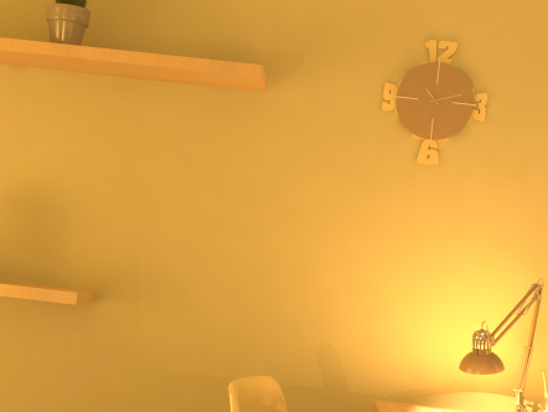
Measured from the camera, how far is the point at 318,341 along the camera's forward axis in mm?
3836

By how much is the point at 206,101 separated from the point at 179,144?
180 mm

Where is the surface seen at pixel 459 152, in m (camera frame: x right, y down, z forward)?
(0.65, -0.19, 3.85)

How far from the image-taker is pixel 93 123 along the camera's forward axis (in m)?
3.92

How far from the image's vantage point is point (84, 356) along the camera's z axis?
12.7 feet

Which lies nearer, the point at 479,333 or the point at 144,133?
the point at 479,333

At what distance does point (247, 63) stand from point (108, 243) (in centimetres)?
83

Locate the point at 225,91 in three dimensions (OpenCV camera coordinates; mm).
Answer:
(-172, -401, 3906)

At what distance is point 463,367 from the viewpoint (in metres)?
3.35

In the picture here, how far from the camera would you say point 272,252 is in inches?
152

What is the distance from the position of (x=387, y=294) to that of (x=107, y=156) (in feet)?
3.61

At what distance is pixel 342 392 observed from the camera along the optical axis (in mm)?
3822

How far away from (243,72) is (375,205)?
67 centimetres

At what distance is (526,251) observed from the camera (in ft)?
12.5

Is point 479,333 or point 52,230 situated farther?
point 52,230

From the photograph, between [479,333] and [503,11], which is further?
[503,11]

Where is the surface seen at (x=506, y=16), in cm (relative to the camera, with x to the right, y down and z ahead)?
(81, -65, 388)

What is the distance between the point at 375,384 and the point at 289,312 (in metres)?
0.39

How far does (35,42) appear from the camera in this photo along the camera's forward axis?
3.64 meters

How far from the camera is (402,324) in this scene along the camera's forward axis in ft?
12.6

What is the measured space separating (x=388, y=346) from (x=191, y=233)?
798 millimetres
